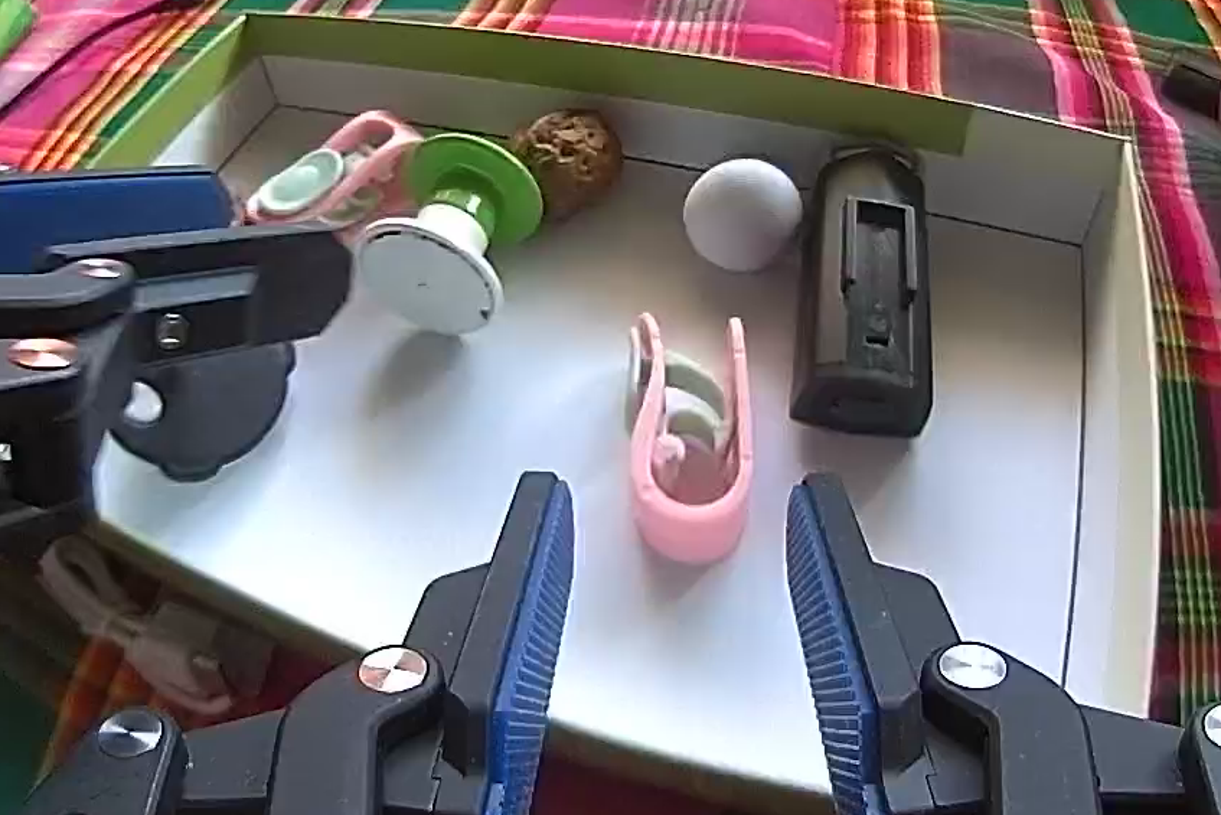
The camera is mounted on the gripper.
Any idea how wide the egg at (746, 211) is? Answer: I'd estimate 24 mm.
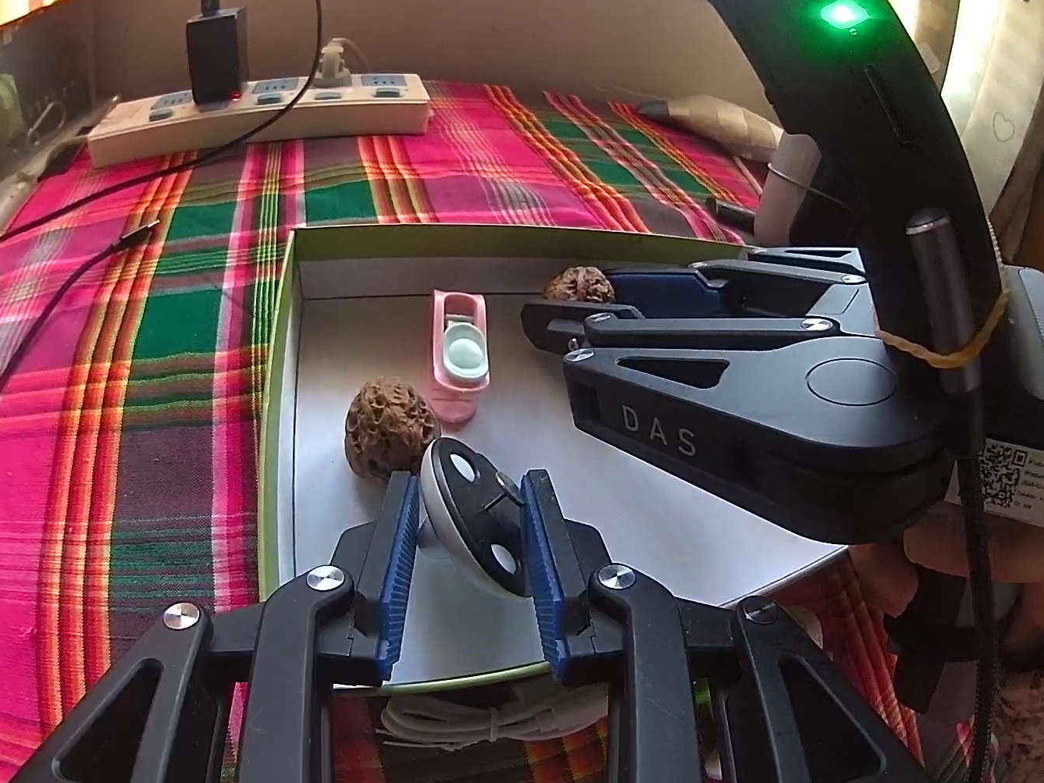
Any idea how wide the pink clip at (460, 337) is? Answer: I'd estimate 17 mm.
